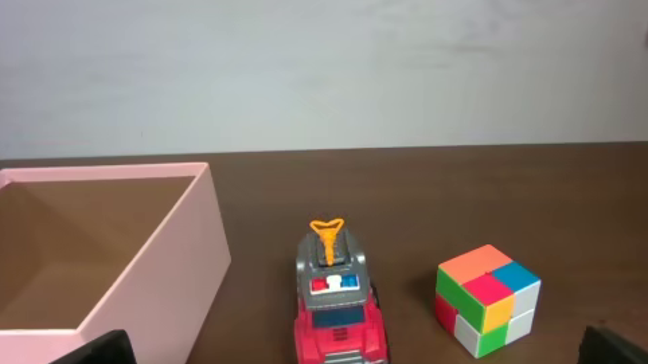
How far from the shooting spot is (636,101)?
55.2cm

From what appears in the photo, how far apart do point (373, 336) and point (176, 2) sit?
0.50 metres

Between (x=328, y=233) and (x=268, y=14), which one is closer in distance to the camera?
(x=328, y=233)

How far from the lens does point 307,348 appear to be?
26.0 cm

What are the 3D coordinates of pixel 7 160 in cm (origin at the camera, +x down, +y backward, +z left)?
(-3.3, -70.0, 49.1)

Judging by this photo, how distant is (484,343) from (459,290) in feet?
0.13

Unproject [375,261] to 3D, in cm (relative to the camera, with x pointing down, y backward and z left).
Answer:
(7.3, -39.4, -4.8)

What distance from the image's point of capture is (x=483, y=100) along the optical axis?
0.58 metres

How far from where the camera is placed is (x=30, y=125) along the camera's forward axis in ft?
2.22

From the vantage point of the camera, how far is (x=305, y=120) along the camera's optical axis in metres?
0.63

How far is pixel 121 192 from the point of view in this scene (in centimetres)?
38.7

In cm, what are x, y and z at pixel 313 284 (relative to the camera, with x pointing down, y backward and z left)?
(6.3, -26.7, 0.6)

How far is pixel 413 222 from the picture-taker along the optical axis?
0.45m

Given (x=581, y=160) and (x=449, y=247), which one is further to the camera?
(x=581, y=160)

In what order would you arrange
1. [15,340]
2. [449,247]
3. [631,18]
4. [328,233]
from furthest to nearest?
1. [631,18]
2. [449,247]
3. [328,233]
4. [15,340]

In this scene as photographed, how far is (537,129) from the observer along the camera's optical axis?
590mm

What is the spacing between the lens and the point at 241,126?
64.2cm

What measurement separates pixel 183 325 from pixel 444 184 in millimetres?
333

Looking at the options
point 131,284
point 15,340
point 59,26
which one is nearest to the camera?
point 15,340

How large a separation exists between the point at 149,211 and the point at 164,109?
29.0 cm

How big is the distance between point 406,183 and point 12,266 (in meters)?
0.40

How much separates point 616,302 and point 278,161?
42.3 cm

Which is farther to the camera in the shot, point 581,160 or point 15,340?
point 581,160
